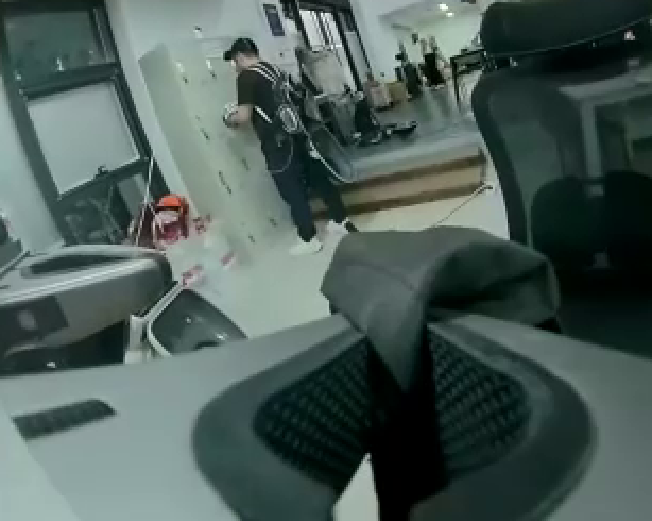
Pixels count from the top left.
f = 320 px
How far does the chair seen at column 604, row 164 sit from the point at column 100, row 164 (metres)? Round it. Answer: 3.2 m
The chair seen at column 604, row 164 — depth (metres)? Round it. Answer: The chair seen at column 604, row 164 sits about 0.5 m away.
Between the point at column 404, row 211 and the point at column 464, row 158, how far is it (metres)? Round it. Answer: My estimate is 0.7 m.
